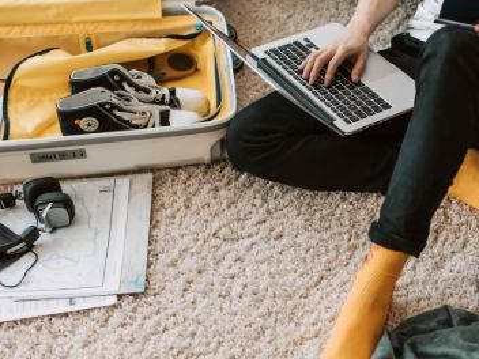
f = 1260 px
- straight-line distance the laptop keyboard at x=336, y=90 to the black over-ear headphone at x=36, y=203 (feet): 1.9
